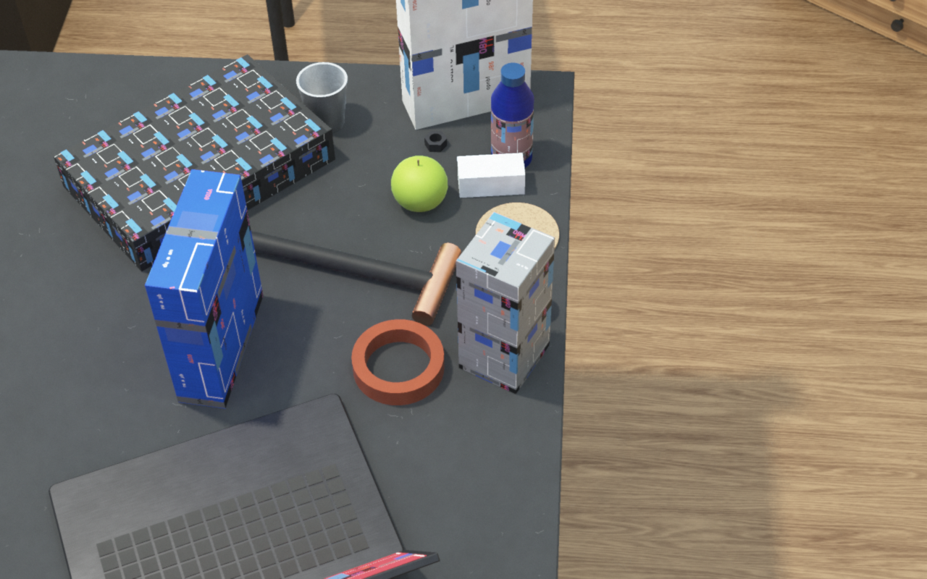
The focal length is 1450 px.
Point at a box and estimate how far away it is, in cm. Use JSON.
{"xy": [206, 288], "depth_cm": 150.9}
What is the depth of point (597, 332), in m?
2.737
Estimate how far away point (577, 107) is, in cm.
312.9
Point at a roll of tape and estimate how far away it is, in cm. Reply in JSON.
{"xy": [398, 389], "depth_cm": 162.4}
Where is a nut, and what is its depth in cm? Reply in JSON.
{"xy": [435, 137], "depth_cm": 190.4}
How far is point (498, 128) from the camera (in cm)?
182.1
